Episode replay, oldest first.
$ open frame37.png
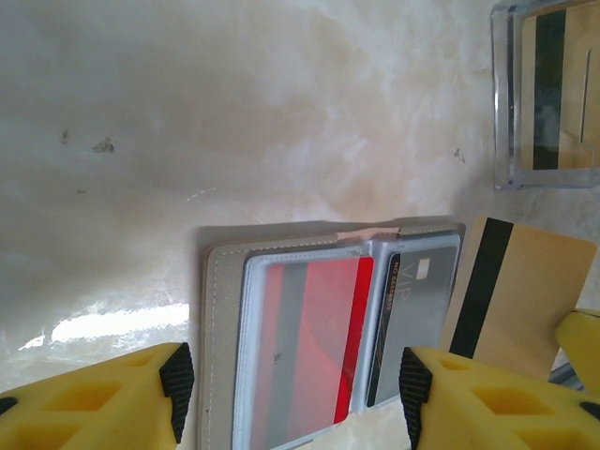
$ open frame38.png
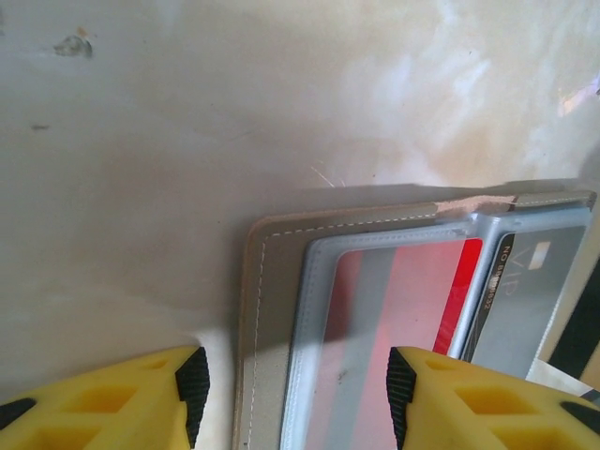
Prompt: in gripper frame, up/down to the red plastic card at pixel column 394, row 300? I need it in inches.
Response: Up: 0.2 inches

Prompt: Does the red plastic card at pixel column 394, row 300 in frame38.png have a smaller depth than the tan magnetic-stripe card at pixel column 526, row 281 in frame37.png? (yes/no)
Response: Yes

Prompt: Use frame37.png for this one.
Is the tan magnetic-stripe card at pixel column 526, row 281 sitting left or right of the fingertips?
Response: Right

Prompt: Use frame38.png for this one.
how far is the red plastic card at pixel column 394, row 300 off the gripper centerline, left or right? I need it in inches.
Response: Right: 1.1 inches

